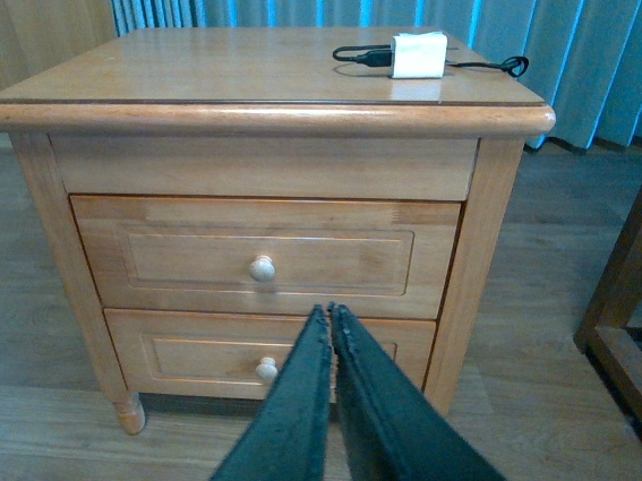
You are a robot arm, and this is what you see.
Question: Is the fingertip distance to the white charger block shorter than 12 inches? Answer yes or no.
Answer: no

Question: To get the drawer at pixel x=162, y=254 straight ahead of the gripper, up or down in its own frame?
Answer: down

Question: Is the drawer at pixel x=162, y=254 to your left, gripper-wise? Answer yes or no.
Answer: yes

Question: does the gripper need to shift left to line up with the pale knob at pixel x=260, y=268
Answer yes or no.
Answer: yes

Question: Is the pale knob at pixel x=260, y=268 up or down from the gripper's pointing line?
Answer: down

